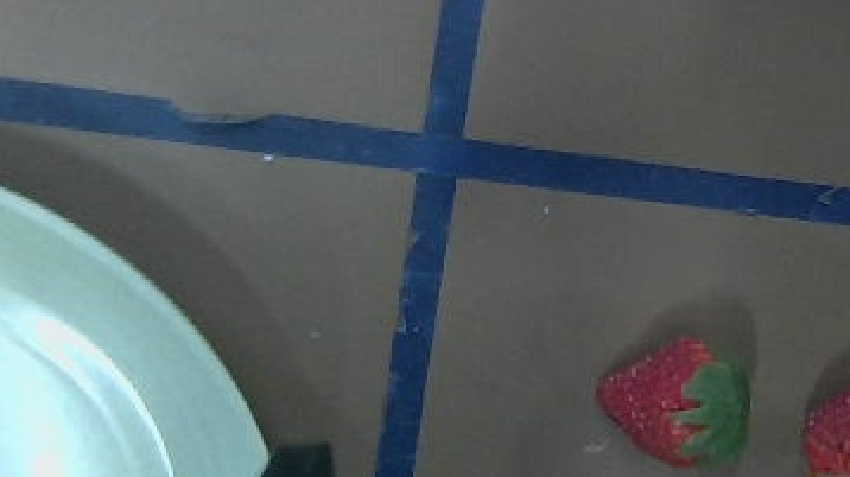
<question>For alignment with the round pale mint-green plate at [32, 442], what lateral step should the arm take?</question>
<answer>left: 0.146 m</answer>
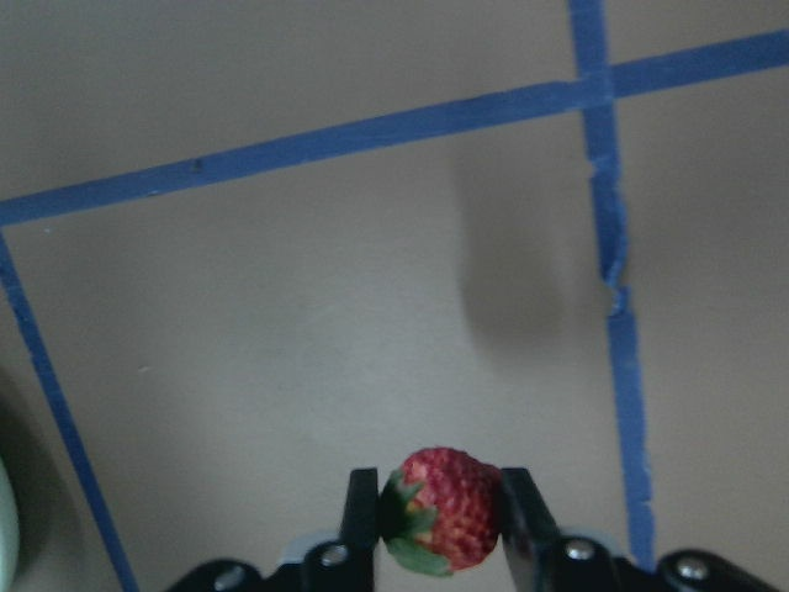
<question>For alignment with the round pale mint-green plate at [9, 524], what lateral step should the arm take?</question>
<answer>left: 0.185 m</answer>
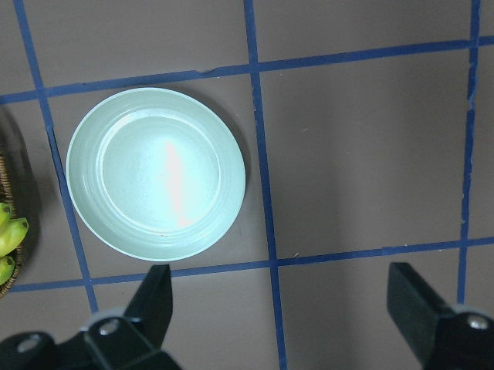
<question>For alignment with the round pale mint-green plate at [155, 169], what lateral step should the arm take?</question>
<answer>left: 0.130 m</answer>
